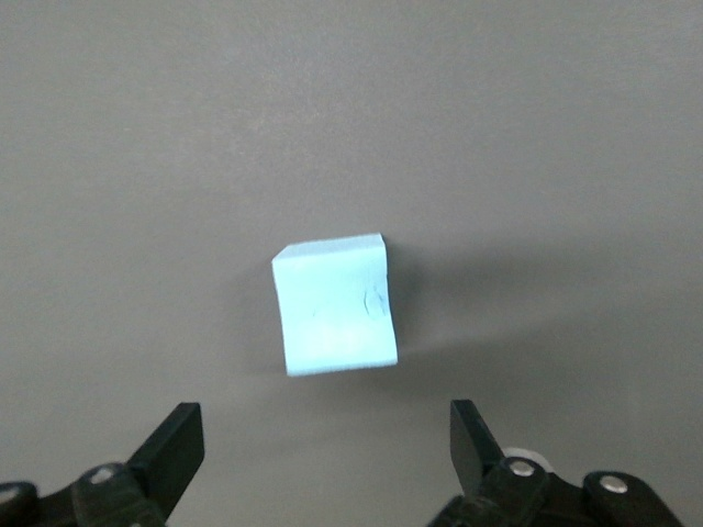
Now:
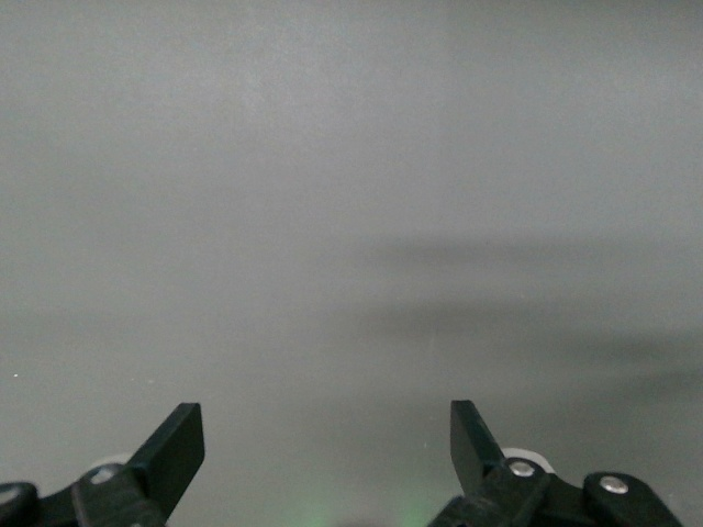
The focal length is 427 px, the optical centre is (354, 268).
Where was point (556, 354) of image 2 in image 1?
out of view
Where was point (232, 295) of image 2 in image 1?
[239, 391]
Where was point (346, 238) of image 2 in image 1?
[435, 240]
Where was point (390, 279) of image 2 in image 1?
[533, 302]
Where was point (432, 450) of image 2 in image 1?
out of view
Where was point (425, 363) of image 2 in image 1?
[626, 452]
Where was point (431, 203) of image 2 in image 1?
[588, 137]
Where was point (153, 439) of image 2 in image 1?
on the gripper
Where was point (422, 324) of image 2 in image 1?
[608, 377]
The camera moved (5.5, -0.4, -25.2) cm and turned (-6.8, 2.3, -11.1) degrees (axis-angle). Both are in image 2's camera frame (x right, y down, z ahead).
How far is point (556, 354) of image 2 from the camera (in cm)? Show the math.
Same point in image 1: out of view, so can't triangulate
Depth ≈ 55.0 cm
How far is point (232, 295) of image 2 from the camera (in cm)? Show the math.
Same point in image 1: (239, 391)
Lens distortion: small
Without the rotation = (239, 391) rotated by (6.8, -2.3, 11.1) degrees = (207, 314)
Disparity in x = 207 - 232 = -25 px
Pixels from centre = 207 - 354 = -147 px
Depth = (focal length · move right - pixels from centre · move ahead) / disparity = (427 · 5.5 - (-147) · (-25.2)) / (-25) = (2348.5 - 3704.4) / (-25) = -1355.9 / (-25) = 54.2 cm
